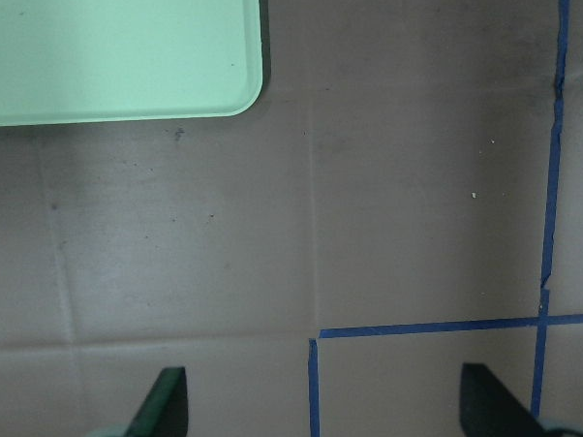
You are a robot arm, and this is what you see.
<question>So how far is the surface at (252, 17) from the surface at (136, 288), in cm? Digits only.</question>
<answer>27.5</answer>
<question>What's the depth to the tray @ (121, 49), in cm? Digits only.</question>
<answer>39.1</answer>
